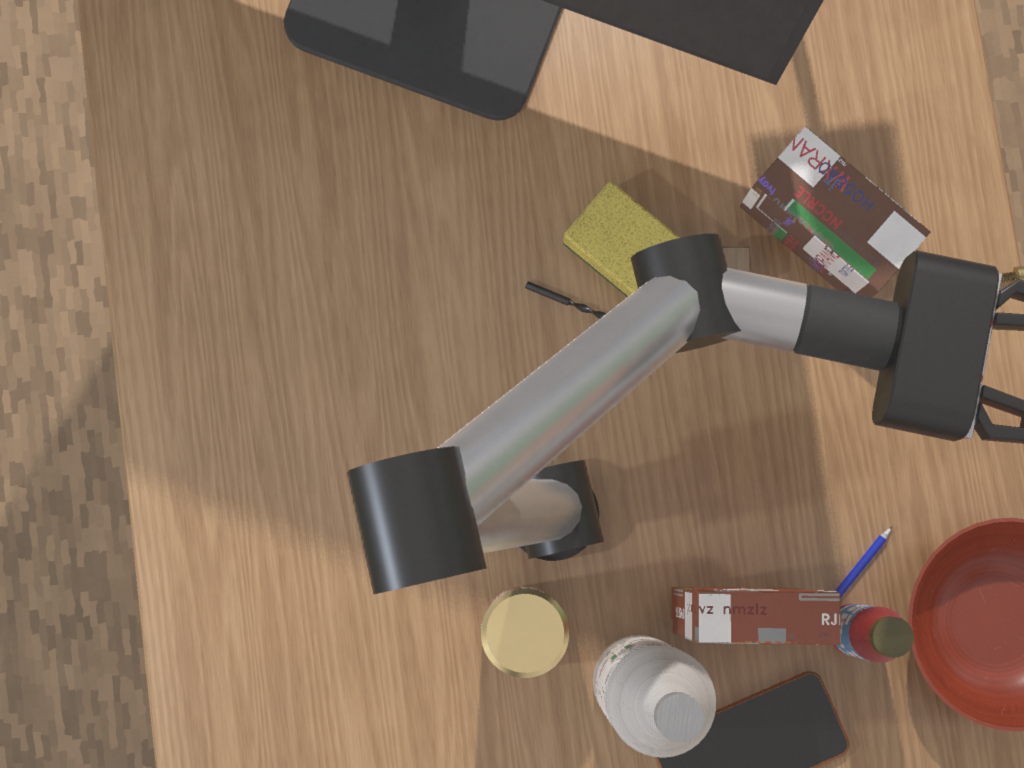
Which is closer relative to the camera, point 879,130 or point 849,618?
point 849,618

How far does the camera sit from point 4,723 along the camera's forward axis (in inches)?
84.91

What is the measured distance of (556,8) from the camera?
1314 mm

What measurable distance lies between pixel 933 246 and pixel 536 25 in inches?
15.20

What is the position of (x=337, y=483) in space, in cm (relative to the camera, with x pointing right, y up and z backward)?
(-14.5, -8.3, -127.6)

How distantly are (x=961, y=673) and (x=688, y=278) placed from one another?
510 millimetres

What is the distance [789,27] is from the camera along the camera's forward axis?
109.9cm

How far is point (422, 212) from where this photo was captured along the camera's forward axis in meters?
1.30

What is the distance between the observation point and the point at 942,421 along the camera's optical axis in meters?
0.92

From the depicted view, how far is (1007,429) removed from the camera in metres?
0.93

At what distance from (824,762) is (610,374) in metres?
0.54

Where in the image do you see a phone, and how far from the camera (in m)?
[771, 730], 1.245 m

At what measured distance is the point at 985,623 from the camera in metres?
1.26

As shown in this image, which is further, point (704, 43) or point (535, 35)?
point (535, 35)

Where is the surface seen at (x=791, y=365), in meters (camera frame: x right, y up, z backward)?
(0.235, 0.016, -1.288)

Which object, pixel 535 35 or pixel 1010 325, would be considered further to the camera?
pixel 535 35

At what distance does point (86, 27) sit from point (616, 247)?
495 millimetres

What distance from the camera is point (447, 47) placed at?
1.31m
